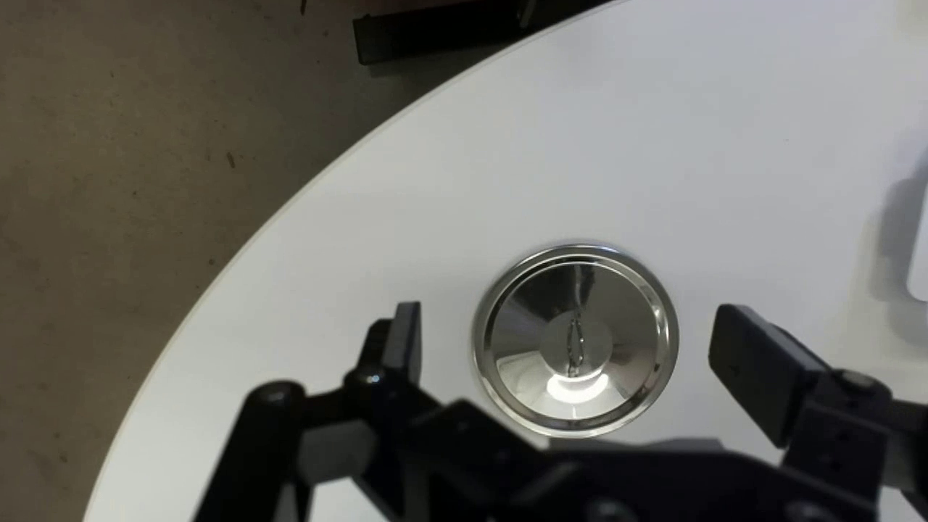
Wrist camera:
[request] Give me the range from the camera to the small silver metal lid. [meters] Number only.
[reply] 0.27
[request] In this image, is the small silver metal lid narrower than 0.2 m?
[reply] yes
